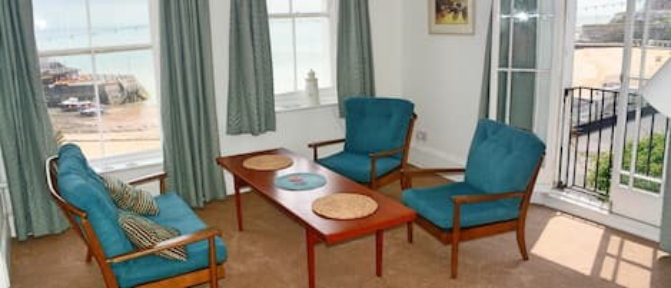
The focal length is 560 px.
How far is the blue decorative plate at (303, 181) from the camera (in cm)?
370.1
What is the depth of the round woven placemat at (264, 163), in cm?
412.9
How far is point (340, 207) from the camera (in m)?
3.21
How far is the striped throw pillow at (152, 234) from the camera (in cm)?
273.6
